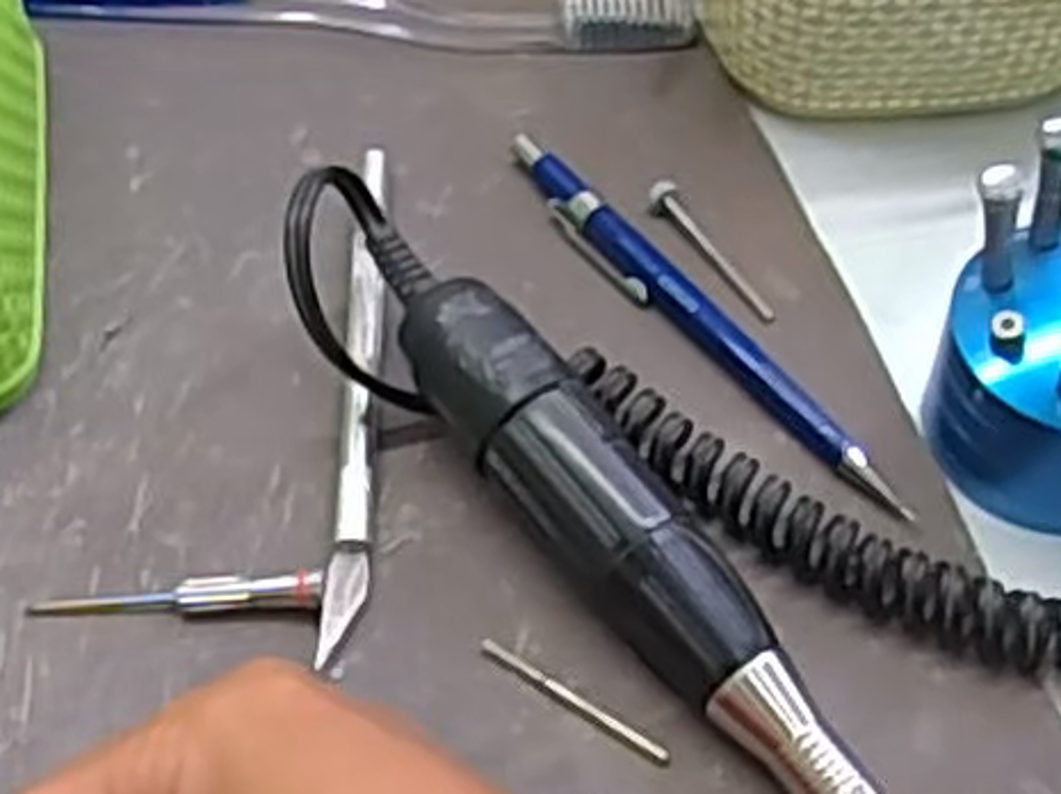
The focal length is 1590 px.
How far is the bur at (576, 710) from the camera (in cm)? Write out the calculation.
Edges: (480, 642), (670, 764)
Actual span parallel to the image plane ≈ 4.5 cm
Span in pixels = √((670 − 480)² + (764 − 642)²) = 226 px
Distance from the camera = focal length × actual span / span in pixels = 1590 × 4.5 / 226 = 31.7 cm
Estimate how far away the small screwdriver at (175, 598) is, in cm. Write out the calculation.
Edges: (29, 604), (324, 592)
Actual span parallel to the image plane ≈ 6.0 cm
Span in pixels = √((324 − 29)² + (604 − 592)²) = 295 px
Distance from the camera = focal length × actual span / span in pixels = 1590 × 6.0 / 295 = 32.3 cm
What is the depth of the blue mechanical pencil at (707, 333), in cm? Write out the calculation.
Edges: (513, 149), (906, 520)
Actual span parallel to the image plane ≈ 12.5 cm
Span in pixels = √((906 − 513)² + (520 − 149)²) = 540 px
Distance from the camera = focal length × actual span / span in pixels = 1590 × 12.5 / 540 = 36.8 cm
